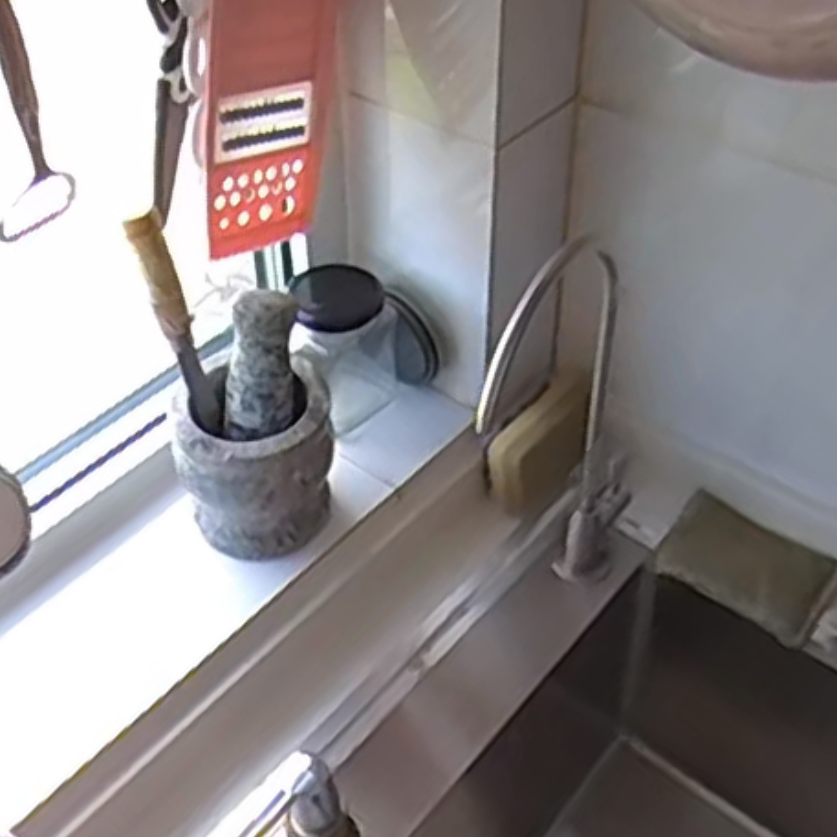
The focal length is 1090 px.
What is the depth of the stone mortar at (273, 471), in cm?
72.7
